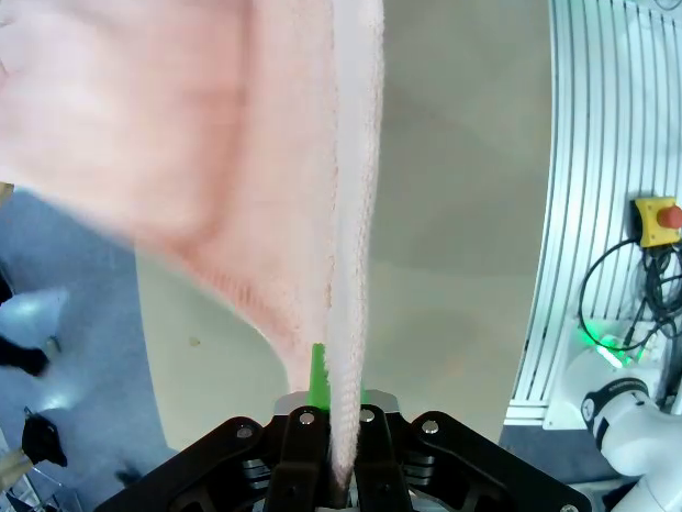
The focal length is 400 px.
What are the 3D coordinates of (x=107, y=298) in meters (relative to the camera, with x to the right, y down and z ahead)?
(-1.129, 0.201, 1.687)

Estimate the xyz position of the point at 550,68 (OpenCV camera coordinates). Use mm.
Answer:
(269, -240, 421)

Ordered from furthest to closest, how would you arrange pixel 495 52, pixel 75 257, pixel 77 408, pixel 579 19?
pixel 77 408
pixel 75 257
pixel 579 19
pixel 495 52

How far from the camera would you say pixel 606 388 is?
1.685ft

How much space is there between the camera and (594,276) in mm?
601

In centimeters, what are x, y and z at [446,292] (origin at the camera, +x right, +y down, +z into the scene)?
(13.9, 4.8, 51.1)

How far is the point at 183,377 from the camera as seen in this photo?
24.13 inches

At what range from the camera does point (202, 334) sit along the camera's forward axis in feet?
1.92

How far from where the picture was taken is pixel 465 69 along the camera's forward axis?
1.451ft

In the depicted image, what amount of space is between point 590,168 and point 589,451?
5.860ft

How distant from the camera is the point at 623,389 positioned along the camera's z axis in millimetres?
489

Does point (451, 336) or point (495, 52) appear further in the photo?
point (451, 336)

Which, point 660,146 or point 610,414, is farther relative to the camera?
point 660,146

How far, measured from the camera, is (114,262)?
1.63 m

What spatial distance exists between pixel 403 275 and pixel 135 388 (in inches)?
72.15

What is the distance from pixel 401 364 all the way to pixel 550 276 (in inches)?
12.10

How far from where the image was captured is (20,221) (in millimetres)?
1697

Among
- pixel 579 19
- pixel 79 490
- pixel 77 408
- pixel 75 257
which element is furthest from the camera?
pixel 79 490

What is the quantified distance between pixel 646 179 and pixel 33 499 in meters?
4.36

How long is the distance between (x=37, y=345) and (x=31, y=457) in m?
0.86

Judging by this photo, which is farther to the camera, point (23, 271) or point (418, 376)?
point (23, 271)

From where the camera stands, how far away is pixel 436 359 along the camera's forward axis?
1.754ft

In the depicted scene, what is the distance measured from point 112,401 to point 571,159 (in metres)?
2.30
